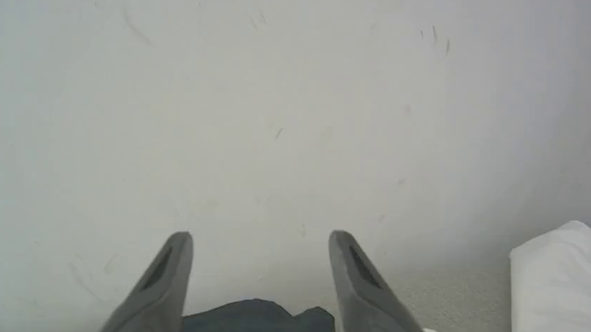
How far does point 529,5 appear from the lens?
0.369m

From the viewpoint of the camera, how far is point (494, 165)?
45.2 centimetres

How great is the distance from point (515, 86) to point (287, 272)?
34.3cm

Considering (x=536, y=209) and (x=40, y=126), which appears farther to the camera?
(x=536, y=209)

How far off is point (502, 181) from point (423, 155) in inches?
5.31

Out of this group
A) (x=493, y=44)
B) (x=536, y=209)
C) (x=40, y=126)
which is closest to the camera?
(x=40, y=126)

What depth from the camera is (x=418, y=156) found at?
1.367ft

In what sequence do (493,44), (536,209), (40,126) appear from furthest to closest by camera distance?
(536,209), (493,44), (40,126)

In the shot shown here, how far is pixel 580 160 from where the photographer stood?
0.488m

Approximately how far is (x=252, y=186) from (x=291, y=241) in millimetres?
95

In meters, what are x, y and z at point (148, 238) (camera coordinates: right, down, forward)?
(-0.165, 0.081, 0.377)

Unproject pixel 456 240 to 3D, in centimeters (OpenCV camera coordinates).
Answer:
(22.3, 10.5, 49.7)

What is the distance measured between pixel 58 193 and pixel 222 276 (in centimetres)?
20.6

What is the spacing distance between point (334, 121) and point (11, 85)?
0.969ft

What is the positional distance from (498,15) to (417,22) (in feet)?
0.287

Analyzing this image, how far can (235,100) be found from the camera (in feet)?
1.103

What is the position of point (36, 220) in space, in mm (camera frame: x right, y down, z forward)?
(-266, 55, 335)

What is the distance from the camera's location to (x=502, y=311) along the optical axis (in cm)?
31.7

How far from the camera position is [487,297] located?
13.36 inches

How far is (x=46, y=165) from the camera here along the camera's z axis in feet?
1.035

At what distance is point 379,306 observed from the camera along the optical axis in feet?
0.242

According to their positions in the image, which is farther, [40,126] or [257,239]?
[257,239]

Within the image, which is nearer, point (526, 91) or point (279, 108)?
point (279, 108)
